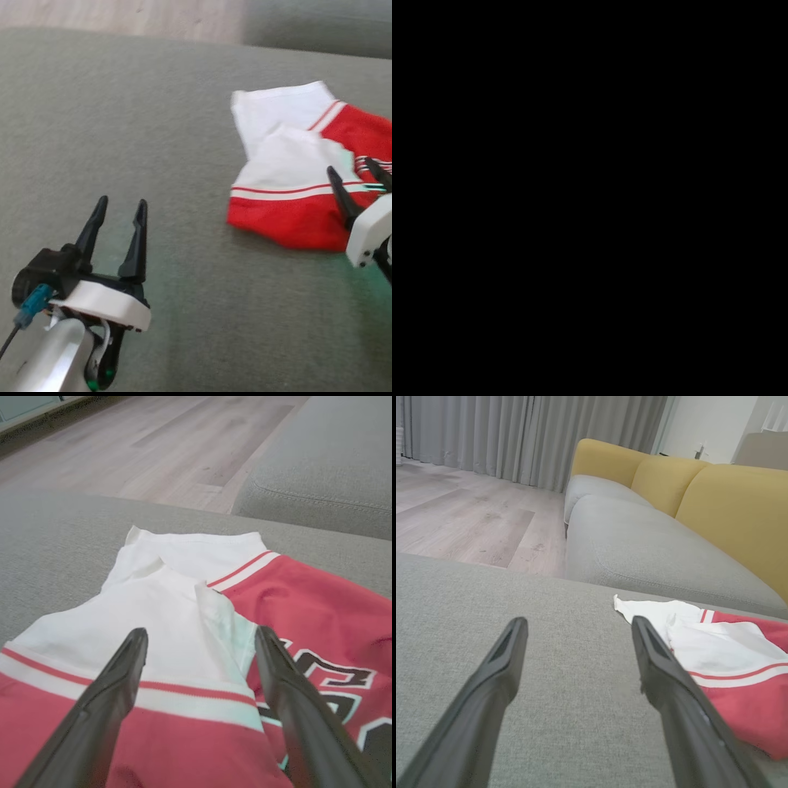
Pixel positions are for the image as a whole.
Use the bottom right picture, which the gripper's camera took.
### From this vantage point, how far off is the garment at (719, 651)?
about 0.26 m

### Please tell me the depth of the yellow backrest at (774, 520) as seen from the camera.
about 0.90 m

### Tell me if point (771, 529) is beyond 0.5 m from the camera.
yes

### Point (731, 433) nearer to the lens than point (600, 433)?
yes

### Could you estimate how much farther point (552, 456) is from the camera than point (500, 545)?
about 1.82 m

